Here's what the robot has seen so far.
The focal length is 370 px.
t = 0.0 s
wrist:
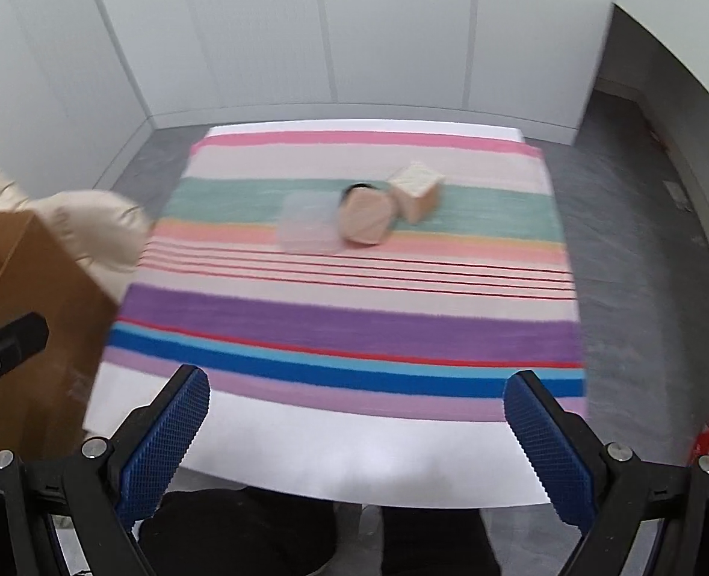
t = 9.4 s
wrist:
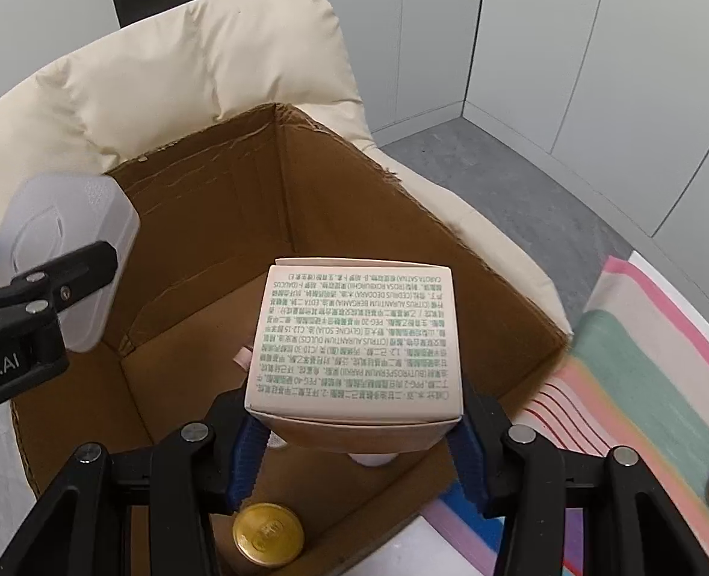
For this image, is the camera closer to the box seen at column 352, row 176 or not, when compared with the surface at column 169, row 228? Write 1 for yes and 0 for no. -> 1
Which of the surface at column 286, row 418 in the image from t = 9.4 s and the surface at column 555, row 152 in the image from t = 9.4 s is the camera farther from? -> The surface at column 555, row 152 in the image from t = 9.4 s
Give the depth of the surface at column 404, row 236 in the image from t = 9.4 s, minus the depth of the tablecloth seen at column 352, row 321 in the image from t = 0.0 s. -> -5.7 in
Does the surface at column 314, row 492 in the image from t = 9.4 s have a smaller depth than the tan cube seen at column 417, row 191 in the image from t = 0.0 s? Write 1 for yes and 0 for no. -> 1
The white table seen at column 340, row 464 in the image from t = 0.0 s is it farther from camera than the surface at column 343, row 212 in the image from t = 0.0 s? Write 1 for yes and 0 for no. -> 0
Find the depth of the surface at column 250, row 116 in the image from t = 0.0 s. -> 53.0 in
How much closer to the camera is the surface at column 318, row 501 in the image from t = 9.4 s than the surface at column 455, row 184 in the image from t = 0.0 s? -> 6.8 in
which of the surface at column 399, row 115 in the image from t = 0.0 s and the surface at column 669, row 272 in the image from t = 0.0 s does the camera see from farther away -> The surface at column 399, row 115 in the image from t = 0.0 s
